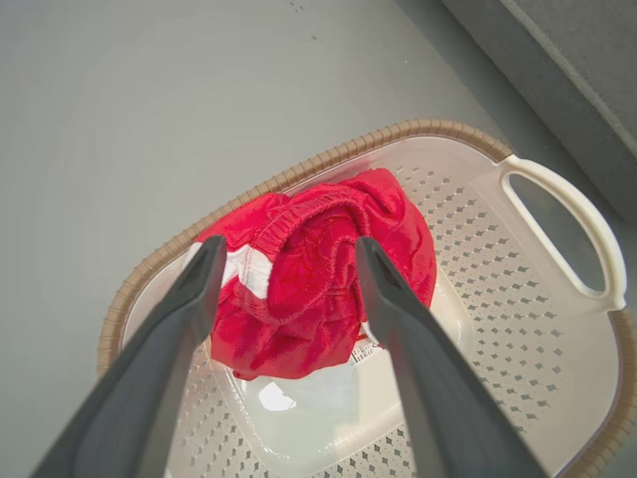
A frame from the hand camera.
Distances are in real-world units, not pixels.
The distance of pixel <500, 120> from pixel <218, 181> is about 355 millimeters.
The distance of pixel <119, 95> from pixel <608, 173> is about 550 millimeters.
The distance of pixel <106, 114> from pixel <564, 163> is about 563 millimeters.
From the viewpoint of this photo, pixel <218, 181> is 366 millimeters away.
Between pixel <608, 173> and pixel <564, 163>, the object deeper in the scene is pixel <564, 163>.
